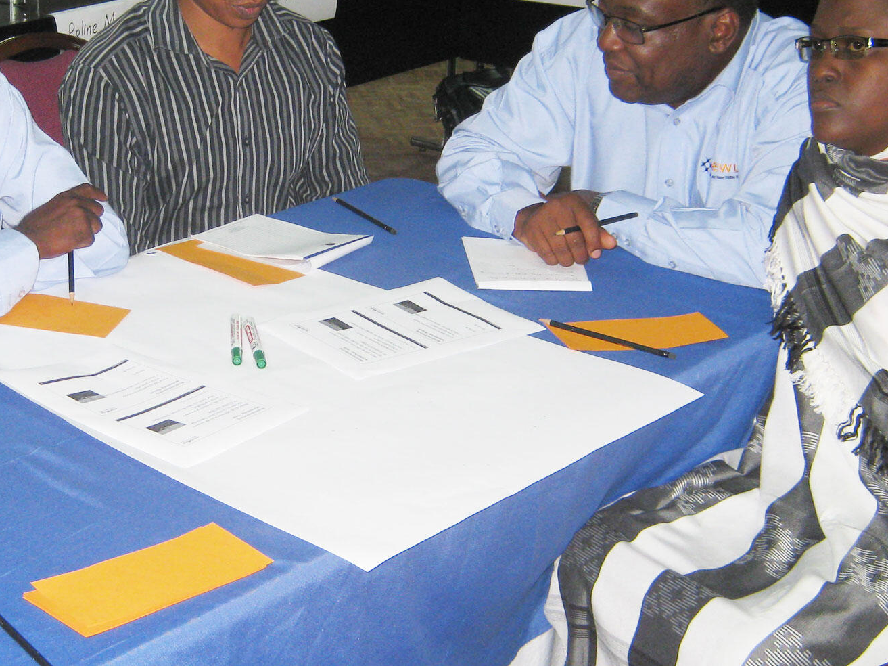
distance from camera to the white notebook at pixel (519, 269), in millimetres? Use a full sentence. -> The depth of the white notebook at pixel (519, 269) is 2264 millimetres.
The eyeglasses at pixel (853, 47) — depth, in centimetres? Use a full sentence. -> The estimated depth of the eyeglasses at pixel (853, 47) from the camera is 207.6 centimetres.
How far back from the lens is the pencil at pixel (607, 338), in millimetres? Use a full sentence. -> From where the picture was taken, the pencil at pixel (607, 338) is about 2051 millimetres away.
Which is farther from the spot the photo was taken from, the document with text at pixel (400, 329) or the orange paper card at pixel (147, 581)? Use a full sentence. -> Seen from the camera, of the document with text at pixel (400, 329) and the orange paper card at pixel (147, 581) the further one is the document with text.
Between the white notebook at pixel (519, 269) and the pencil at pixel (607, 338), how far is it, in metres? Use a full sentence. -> In the real scene, the pencil at pixel (607, 338) and the white notebook at pixel (519, 269) are separated by 0.238 metres, point to point.
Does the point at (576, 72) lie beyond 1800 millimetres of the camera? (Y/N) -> Y
